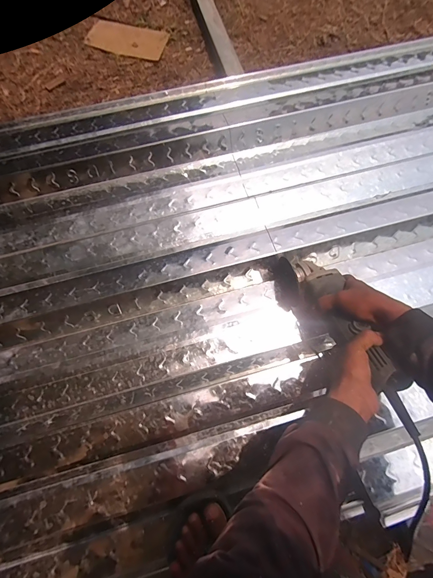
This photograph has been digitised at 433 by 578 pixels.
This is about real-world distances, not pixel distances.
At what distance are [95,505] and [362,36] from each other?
1.355 meters

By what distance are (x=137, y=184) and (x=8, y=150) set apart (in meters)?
0.306

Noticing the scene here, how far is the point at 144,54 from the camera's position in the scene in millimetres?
961

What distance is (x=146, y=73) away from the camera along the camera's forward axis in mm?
933

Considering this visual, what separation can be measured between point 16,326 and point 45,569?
1.285 ft

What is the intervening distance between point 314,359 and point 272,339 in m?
0.089

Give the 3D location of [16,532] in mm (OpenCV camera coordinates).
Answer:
(-290, 353, 438)

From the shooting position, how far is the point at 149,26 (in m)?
1.010

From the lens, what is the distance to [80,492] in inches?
17.96

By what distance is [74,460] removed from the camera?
468mm

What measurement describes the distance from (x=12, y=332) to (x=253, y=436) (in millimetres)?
472

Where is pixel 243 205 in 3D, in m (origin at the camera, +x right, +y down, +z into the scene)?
(0.056, -0.174, 0.624)

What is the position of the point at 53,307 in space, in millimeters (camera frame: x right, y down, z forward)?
(-301, 35, 557)

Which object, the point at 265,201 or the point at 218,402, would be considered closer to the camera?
the point at 218,402

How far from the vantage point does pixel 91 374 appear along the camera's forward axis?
1.793ft

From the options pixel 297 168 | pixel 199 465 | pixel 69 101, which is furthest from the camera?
pixel 69 101

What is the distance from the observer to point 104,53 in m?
0.953

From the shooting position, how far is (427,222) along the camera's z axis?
0.623 metres

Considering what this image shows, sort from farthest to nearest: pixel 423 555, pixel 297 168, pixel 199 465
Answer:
1. pixel 297 168
2. pixel 199 465
3. pixel 423 555

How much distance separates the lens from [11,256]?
0.589 metres

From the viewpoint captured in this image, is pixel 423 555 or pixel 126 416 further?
pixel 126 416

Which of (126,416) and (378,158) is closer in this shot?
(126,416)

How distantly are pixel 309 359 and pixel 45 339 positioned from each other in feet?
1.577
